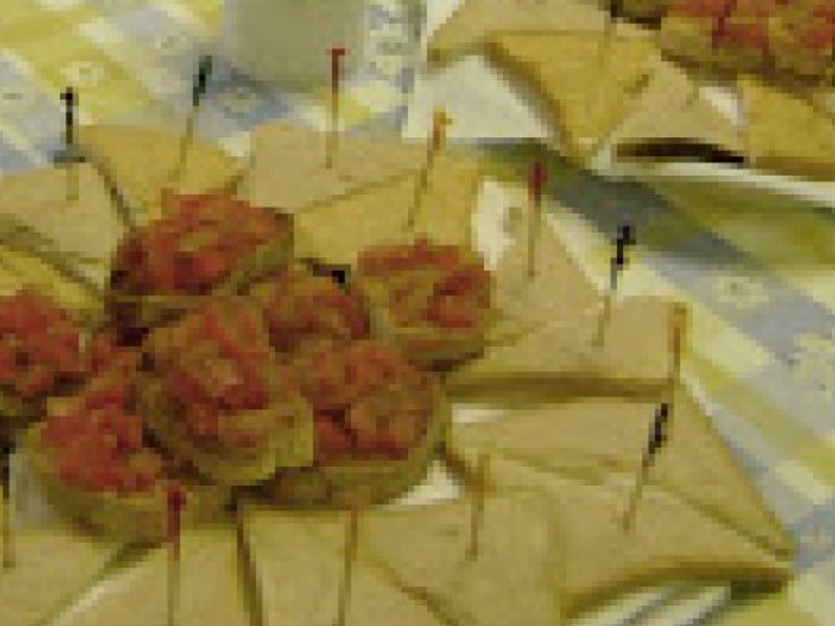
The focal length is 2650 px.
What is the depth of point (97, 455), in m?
0.976
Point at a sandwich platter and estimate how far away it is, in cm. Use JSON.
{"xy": [243, 449], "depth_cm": 96.8}
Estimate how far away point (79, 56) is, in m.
1.277
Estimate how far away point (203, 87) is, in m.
1.250
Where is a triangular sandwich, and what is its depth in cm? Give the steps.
Position in the image: (620, 448)
Edge pixels: (452, 427), (793, 540)
Size in the image = √((793 − 452)² + (540 − 427)²) = 359 px
Actual size ≈ 13.7 cm
Distance from the camera = focal length × actual size / size in the image = 2650 × 13.7 / 359 = 101.1 cm
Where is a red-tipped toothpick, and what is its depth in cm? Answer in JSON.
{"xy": [173, 550], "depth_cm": 93.9}
